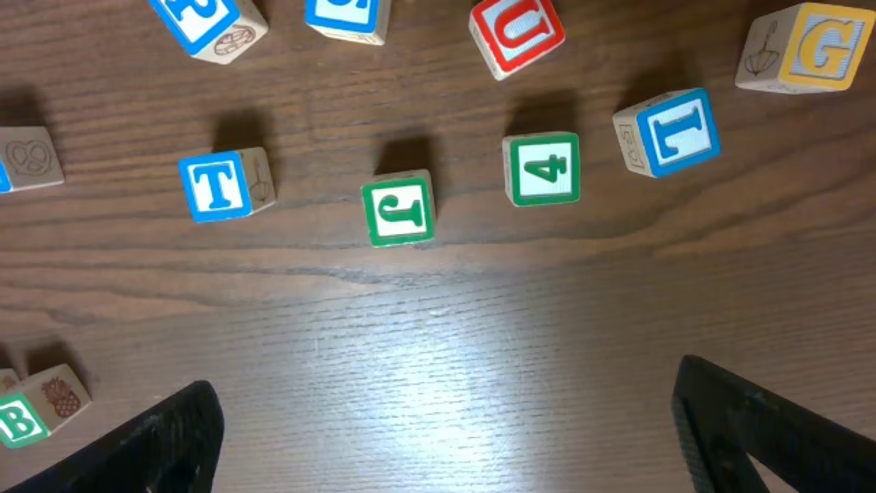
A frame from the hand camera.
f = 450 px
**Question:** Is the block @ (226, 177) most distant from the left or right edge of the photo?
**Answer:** Right.

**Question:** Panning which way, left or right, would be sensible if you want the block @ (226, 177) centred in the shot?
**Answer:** Left.

